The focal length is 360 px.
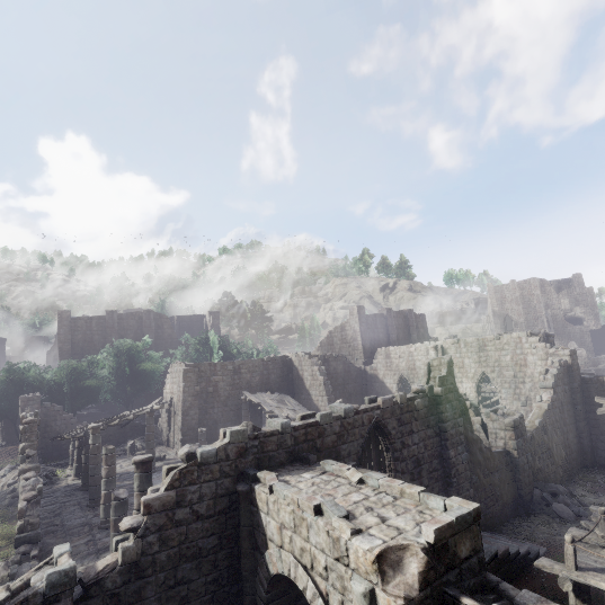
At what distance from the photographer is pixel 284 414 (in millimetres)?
25461

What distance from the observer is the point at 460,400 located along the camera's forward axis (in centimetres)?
1624

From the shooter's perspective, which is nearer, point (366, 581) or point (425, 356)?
point (366, 581)

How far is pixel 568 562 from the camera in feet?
28.7

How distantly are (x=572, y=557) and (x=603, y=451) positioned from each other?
66.1 feet

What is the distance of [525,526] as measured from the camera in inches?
623

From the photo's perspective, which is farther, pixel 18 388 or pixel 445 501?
pixel 18 388

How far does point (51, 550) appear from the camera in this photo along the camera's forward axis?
14394 mm

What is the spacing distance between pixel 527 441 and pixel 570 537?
38.5 ft

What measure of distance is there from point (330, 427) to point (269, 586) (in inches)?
175

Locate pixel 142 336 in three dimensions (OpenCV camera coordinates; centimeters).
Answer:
(-2105, 468, 4830)

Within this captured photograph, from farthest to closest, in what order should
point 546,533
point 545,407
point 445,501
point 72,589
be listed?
1. point 545,407
2. point 546,533
3. point 72,589
4. point 445,501

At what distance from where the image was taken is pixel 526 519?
1636cm

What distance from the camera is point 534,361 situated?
25922 millimetres

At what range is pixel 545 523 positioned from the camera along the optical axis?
51.8 ft

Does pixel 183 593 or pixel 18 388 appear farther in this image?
pixel 18 388

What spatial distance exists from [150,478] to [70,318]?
41.1 metres

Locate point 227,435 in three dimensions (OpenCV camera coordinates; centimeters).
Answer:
(-202, 363, 981)

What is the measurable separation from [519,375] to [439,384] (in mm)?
15854

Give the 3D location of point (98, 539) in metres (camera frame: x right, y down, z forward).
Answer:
(-8.26, 9.67, 14.96)

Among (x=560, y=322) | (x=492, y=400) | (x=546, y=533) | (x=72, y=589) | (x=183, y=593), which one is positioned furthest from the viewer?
(x=560, y=322)

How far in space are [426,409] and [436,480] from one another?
2750mm

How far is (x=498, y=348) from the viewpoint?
27982 mm
